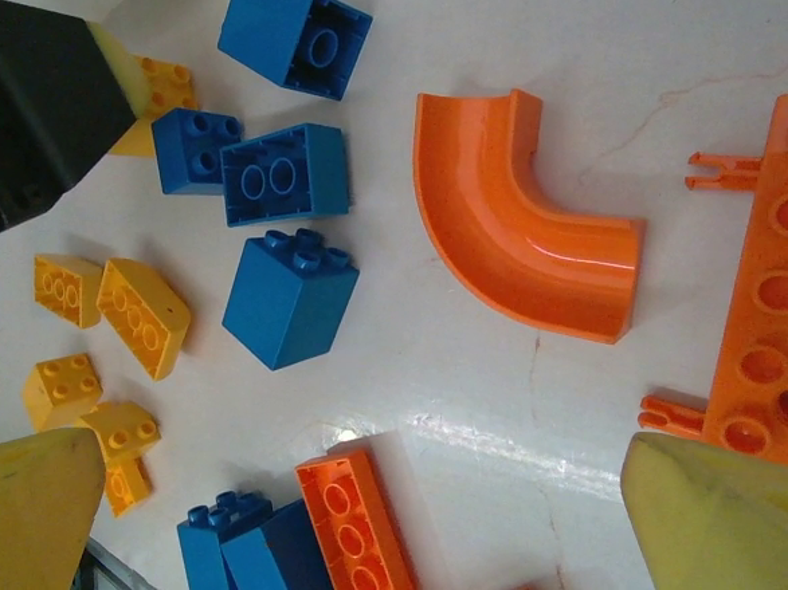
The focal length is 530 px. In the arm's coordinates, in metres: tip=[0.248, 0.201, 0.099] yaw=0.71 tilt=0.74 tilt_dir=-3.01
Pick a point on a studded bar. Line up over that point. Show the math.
Studded bar: at (755, 349)
Where the gripper would land: (532, 356)
Gap right in the image: about 0.055 m
Gap up in the image: about 0.015 m
Image right, in the arm's axes = (cos(yaw), sin(yaw)) = (cos(0.71), sin(0.71)) = (0.758, 0.652)
Image up, in the arm's axes = (-sin(yaw), cos(yaw)) = (-0.652, 0.758)
Move = gap right * image right + gap up * image up = 0.055 * (0.758, 0.652) + 0.015 * (-0.652, 0.758) = (0.032, 0.047) m
Goal = tip + move = (0.248, 0.201) + (0.032, 0.047) = (0.280, 0.248) m
Distance to move = sqrt(0.032^2 + 0.047^2) = 0.057 m
Already lined up (within 0.02 m)? 0.057 >= 0.02, so no
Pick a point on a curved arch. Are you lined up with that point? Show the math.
Curved arch: at (520, 221)
Where the gripper would land: (532, 356)
Gap right in the image: about 0.000 m
Gap up in the image: about 0.042 m
Image right, in the arm's axes = (cos(yaw), sin(yaw)) = (cos(0.71), sin(0.71)) = (0.758, 0.652)
Image up, in the arm's axes = (-sin(yaw), cos(yaw)) = (-0.652, 0.758)
Move = gap right * image right + gap up * image up = 0.000 * (0.758, 0.652) + 0.042 * (-0.652, 0.758) = (-0.027, 0.032) m
Goal = tip + move = (0.248, 0.201) + (-0.027, 0.032) = (0.221, 0.233) m
Distance to move = sqrt((-0.027)^2 + 0.032^2) = 0.042 m
Lined up (within 0.02 m)? 0.042 >= 0.02, so no
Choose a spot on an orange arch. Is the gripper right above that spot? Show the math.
Orange arch: at (520, 248)
Where the gripper would land: (532, 356)
Gap right in the image: about 0.000 m
Gap up in the image: about 0.034 m
Image right, in the arm's axes = (cos(yaw), sin(yaw)) = (cos(0.71), sin(0.71)) = (0.758, 0.652)
Image up, in the arm's axes = (-sin(yaw), cos(yaw)) = (-0.652, 0.758)
Move = gap right * image right + gap up * image up = 0.000 * (0.758, 0.652) + 0.034 * (-0.652, 0.758) = (-0.022, 0.026) m
Goal = tip + move = (0.248, 0.201) + (-0.022, 0.026) = (0.226, 0.227) m
Distance to move = sqrt((-0.022)^2 + 0.026^2) = 0.034 m
Lined up (within 0.02 m)? 0.034 >= 0.02, so no
